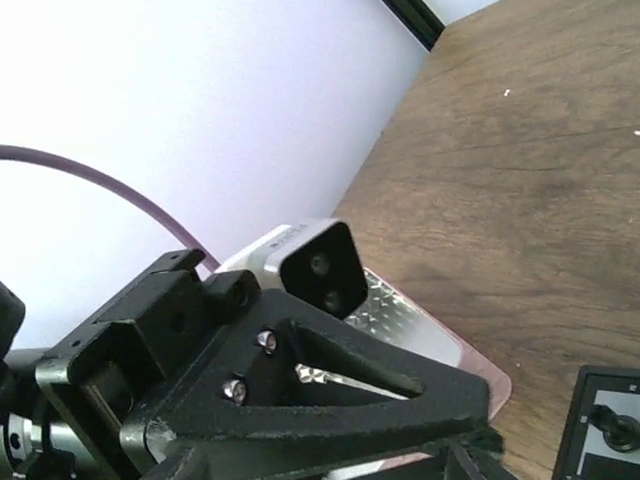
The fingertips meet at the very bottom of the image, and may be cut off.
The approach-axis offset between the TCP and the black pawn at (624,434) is 10.7 cm.
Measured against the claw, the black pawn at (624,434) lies right.
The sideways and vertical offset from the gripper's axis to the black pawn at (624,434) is 13.5 cm to the right and 8.0 cm down.
